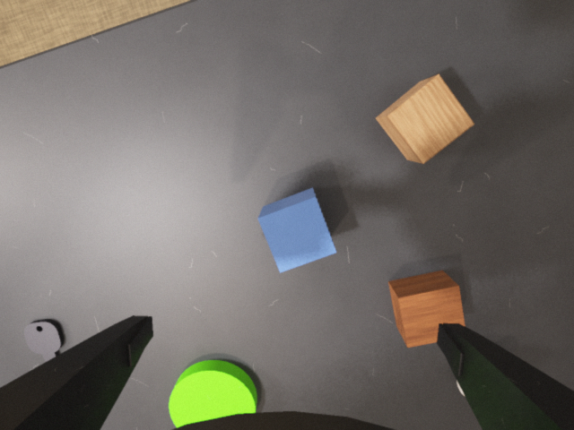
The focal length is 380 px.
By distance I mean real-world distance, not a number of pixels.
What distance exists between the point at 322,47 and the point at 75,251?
0.596ft

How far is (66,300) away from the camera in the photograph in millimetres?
229

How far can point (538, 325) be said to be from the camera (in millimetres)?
226

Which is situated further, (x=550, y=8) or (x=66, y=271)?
(x=66, y=271)

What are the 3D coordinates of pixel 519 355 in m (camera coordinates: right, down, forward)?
(0.142, 0.086, 0.230)

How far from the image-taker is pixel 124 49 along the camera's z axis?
19.7 centimetres

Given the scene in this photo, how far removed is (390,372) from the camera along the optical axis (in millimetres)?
235

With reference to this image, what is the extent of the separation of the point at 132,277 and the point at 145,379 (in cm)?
6.9

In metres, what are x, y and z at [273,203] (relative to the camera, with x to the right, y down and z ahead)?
(-0.008, -0.006, 0.209)

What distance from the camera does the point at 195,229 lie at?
0.218 metres

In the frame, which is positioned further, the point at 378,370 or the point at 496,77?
the point at 378,370

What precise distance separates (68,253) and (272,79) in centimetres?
15.5

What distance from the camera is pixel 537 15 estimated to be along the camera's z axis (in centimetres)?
18.9

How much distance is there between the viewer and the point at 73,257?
0.223 m

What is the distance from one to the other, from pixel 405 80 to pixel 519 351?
177 mm

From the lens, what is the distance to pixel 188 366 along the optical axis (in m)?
0.237
